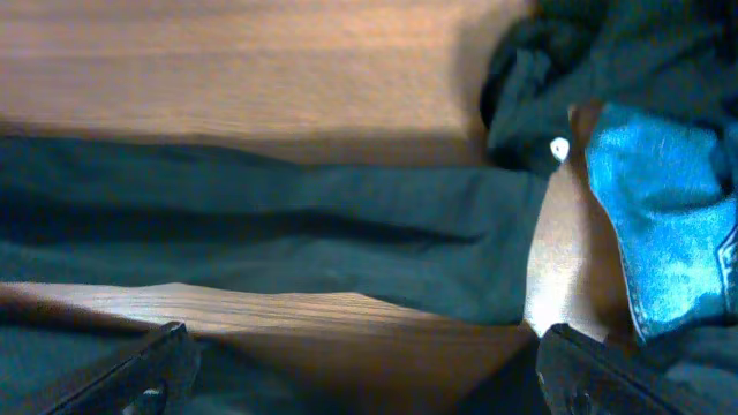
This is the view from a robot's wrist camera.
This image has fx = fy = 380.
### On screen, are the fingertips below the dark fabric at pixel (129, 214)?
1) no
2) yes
2)

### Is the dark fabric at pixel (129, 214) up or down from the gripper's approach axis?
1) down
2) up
1)

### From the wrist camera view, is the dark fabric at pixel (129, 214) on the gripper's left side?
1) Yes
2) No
1)

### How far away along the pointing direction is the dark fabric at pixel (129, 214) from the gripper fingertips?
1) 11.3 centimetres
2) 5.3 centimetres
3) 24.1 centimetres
3)

